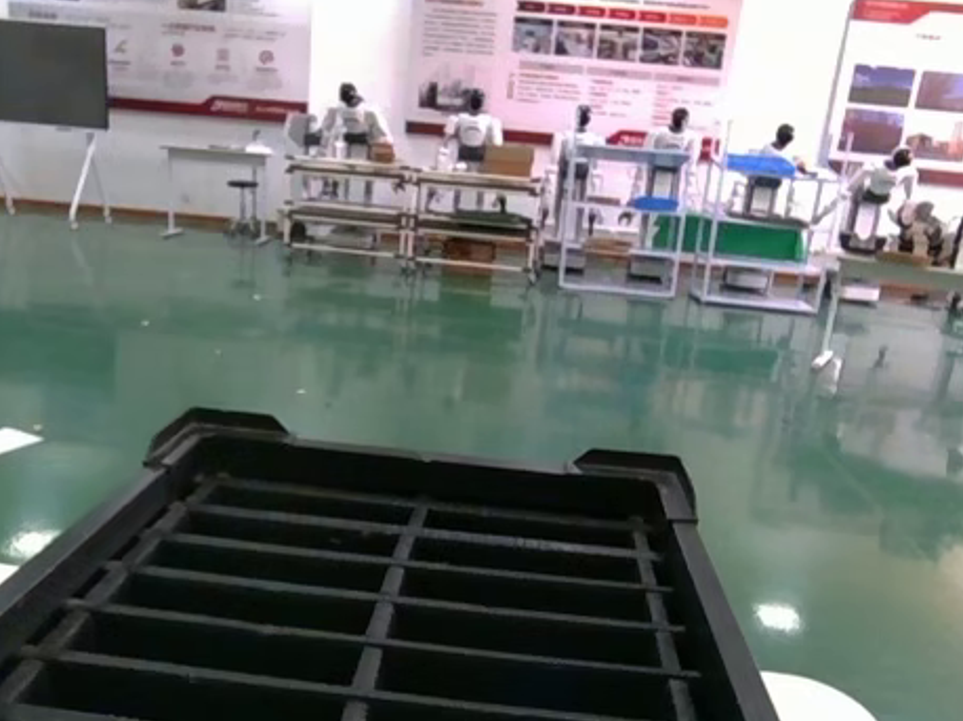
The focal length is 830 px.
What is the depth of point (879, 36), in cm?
648.1
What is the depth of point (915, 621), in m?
2.168
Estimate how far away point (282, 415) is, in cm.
327.0
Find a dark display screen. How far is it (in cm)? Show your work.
Pixel: (28, 70)
Edges: (22, 123), (29, 24)
Size in pixels = √((29 - 22)² + (123 - 24)²) = 99 px
Physical size ≈ 81.3 cm
Depth = focal length × physical size / size in pixels = 830 × 81.3 / 99 = 681.6 cm
